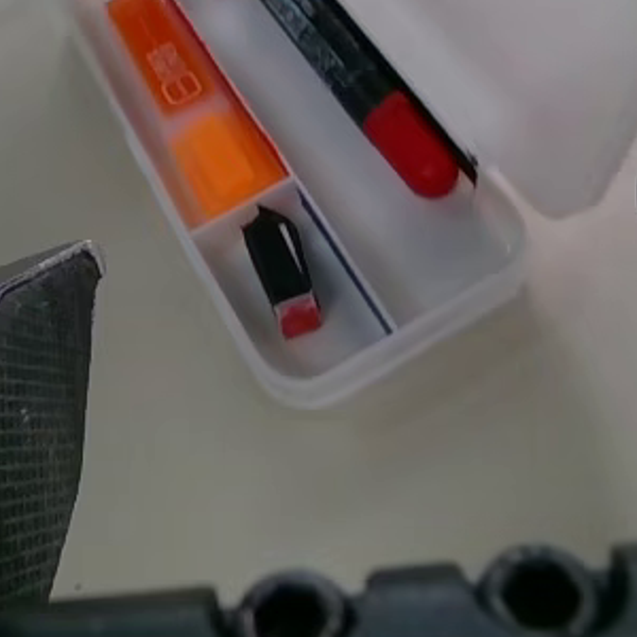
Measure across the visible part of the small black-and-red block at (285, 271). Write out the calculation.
Actual size ≈ 4.0 cm
Edges: (259, 206), (309, 332)
Size in the image = √((309 - 259)² + (332 - 206)²) = 136 px
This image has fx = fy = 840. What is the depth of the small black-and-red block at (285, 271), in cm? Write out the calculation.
Distance from the camera = focal length · actual size / size in the image = 840 · 4.0 / 136 = 24.7 cm
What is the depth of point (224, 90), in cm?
27.6
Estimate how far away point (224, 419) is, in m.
0.234
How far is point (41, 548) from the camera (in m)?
0.077
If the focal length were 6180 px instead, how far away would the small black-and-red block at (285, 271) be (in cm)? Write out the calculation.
Distance from the camera = focal length · actual size / size in the image = 6180 · 4.0 / 136 = 181.8 cm
